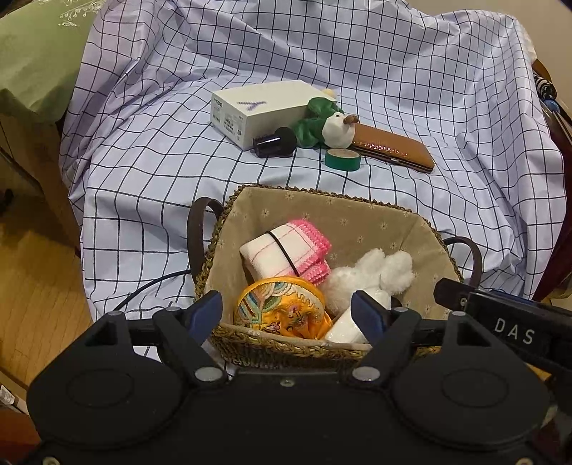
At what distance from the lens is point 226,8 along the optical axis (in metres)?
0.419

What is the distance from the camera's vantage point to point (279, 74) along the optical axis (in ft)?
1.733

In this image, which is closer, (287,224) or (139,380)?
(139,380)

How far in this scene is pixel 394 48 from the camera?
46.6cm

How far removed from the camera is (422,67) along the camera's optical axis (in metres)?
0.467

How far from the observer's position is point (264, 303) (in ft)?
0.649

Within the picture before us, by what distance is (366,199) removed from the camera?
30.6cm

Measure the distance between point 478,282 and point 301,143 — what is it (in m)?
0.289

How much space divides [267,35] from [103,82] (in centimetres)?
35.6

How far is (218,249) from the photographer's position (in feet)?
0.698

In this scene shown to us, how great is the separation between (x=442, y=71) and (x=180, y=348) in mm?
679

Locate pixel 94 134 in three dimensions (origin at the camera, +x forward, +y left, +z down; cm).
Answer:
(32.2, 31.3, -16.1)

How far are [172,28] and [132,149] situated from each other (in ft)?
1.178

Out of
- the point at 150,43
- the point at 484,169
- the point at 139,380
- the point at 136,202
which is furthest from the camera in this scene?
the point at 484,169

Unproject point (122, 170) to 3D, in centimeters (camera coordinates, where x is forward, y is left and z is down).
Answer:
(29.2, 21.8, -8.3)

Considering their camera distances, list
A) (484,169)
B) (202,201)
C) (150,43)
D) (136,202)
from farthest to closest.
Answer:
(484,169) → (150,43) → (136,202) → (202,201)

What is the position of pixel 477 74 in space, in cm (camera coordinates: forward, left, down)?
(44.7, -46.9, -39.6)

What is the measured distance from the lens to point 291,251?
0.864ft

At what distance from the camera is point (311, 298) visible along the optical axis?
20.5cm

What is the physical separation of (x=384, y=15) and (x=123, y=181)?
1.989 feet

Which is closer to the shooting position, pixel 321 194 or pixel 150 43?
pixel 321 194

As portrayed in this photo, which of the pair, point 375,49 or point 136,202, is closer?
point 136,202

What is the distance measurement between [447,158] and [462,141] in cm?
11.1
